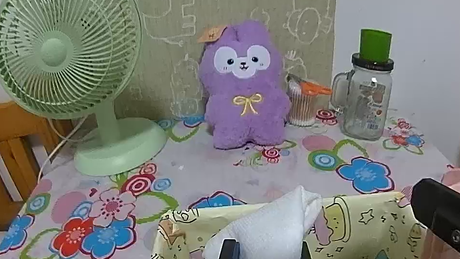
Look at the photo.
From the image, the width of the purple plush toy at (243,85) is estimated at 13.8 cm.
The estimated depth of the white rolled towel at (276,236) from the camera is 10.8 cm.
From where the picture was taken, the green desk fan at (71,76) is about 29.0 cm away.
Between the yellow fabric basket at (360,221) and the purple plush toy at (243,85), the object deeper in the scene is the purple plush toy.
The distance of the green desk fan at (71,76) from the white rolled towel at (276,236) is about 32.8 cm.
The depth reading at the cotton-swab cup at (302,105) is 51.2 cm.
